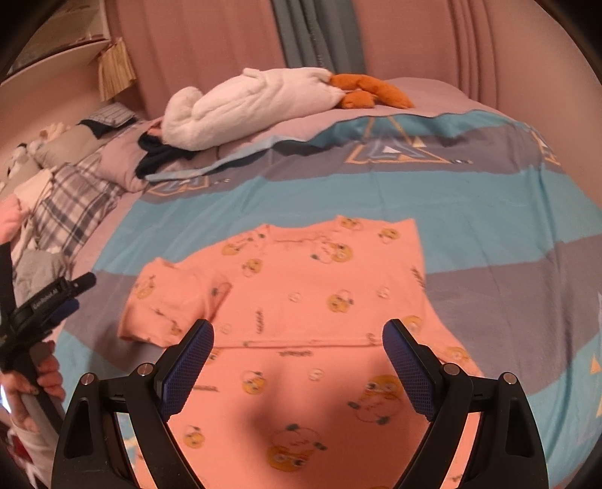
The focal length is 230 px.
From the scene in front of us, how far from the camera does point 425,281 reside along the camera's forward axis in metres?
0.233

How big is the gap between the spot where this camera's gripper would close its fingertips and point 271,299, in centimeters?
13.1

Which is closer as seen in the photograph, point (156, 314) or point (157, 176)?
point (156, 314)

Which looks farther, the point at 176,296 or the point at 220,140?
the point at 220,140

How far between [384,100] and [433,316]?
700 millimetres

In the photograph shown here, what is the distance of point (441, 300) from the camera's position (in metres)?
0.211

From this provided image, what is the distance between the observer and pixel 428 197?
332 mm

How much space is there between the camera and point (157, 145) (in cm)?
58.6

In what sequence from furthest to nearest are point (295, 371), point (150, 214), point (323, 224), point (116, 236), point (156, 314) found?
point (150, 214) > point (116, 236) > point (323, 224) > point (156, 314) > point (295, 371)

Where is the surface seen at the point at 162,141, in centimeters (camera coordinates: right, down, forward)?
(-44.7, -38.1, 58.6)

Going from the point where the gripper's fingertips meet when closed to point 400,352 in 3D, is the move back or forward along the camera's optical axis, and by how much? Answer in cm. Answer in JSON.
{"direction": "back", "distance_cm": 3.9}

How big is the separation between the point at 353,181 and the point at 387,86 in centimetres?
48.0

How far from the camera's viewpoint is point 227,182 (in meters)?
0.514

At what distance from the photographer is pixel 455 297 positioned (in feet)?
0.683

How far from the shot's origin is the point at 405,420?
5.53 inches

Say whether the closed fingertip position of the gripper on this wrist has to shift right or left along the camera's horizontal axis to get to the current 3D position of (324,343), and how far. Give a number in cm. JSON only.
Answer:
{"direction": "right", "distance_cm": 2.2}

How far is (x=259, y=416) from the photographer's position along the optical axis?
0.167 meters

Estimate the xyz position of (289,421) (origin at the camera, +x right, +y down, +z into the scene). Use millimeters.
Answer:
(-9, 137, 161)

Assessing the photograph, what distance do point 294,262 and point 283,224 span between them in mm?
97

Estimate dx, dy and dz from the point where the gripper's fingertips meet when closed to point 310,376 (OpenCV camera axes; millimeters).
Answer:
(8, 69, 60)

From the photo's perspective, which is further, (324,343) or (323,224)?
(323,224)

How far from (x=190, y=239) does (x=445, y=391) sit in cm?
40.9

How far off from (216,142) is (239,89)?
0.163m

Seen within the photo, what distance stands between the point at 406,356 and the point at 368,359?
0.117 m

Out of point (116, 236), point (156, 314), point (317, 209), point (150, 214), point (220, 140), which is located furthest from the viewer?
point (220, 140)

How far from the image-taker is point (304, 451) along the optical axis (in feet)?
0.458

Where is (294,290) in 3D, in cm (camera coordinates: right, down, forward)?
(-0.7, 3.5, 25.7)
